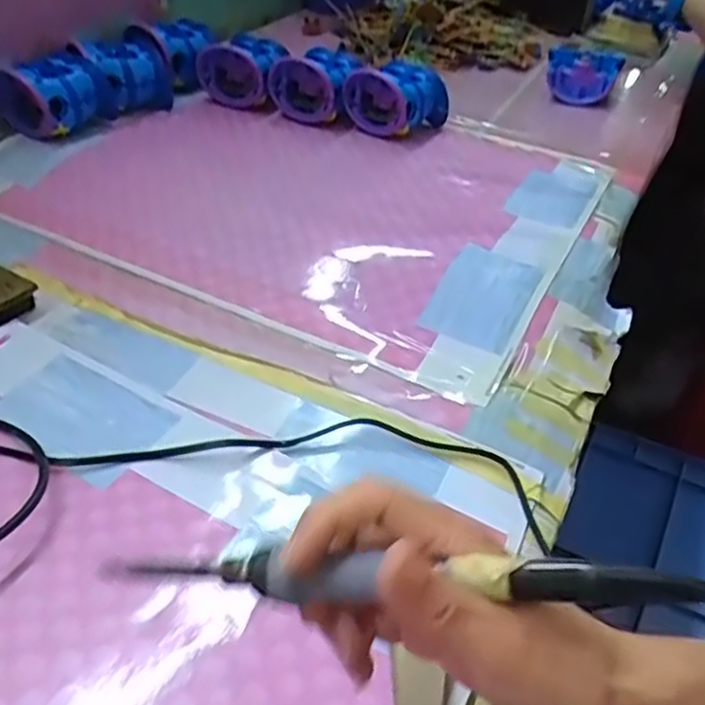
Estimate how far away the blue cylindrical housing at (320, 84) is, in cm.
79.1
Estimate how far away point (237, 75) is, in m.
0.782
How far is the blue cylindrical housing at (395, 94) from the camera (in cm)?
76.7
